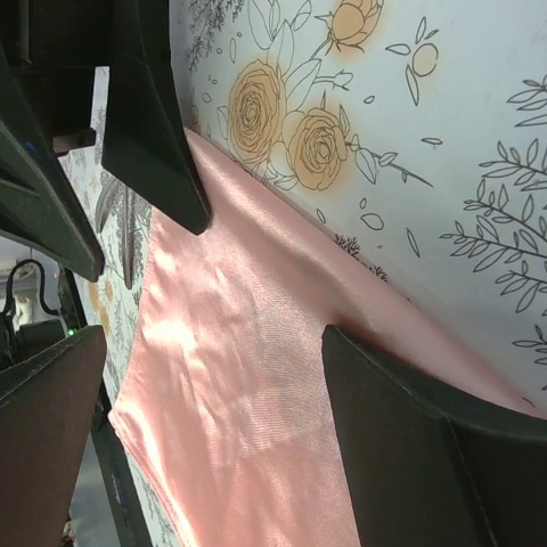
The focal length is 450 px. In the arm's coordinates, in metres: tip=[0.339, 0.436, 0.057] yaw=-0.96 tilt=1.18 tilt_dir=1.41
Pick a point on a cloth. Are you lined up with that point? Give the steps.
Cloth: at (222, 416)
Spot straight below the gripper: (298, 321)
Error right in the image ≈ -0.054 m
Error up in the image ≈ -0.063 m
Image right, in the arm's axes = (cos(yaw), sin(yaw)) = (cos(-0.96), sin(-0.96)) = (0.574, -0.819)
Image up, in the arm's axes = (-sin(yaw), cos(yaw)) = (0.819, 0.574)
Move = error right · image right + error up · image up = -0.054 · (0.574, -0.819) + (-0.063) · (0.819, 0.574) = (-0.083, 0.008) m
Target = tip + move = (0.339, 0.436) + (-0.083, 0.008) = (0.256, 0.444) m
Distance to move = √((-0.083)² + 0.008²) = 0.083 m
Lined up (within 0.02 m)? 0.083 ≥ 0.02, so no
